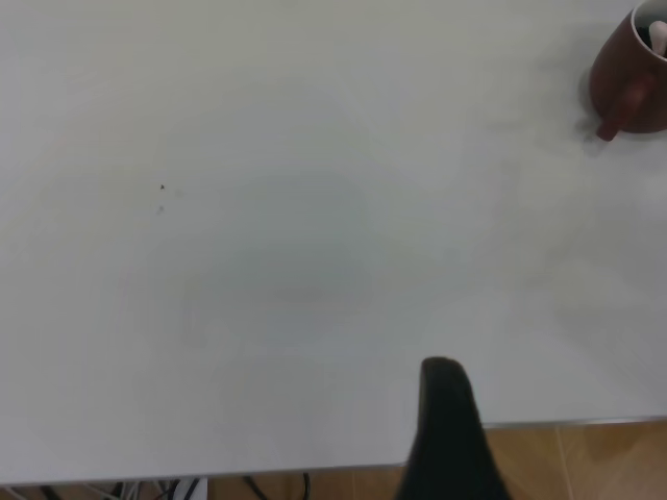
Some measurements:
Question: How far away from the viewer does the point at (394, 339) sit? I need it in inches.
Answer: 19.1 in.

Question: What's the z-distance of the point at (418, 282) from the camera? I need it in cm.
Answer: 50.6 cm.

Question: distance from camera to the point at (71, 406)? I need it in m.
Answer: 0.458 m.

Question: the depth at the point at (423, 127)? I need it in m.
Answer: 0.573 m.

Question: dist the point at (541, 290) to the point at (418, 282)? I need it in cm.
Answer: 9.7 cm.

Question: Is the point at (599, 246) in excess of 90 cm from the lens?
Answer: Nope.

